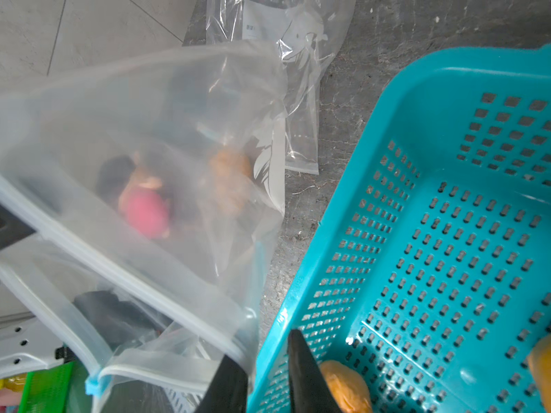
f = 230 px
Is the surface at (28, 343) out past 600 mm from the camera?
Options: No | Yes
No
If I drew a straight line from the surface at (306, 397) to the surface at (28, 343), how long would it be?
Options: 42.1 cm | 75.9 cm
42.1 cm
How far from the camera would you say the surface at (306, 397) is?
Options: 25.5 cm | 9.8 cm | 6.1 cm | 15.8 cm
6.1 cm
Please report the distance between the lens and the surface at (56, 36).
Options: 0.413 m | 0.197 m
0.413 m
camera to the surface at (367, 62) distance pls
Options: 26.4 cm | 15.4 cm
26.4 cm
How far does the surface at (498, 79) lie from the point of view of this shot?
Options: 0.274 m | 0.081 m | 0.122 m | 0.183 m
0.122 m
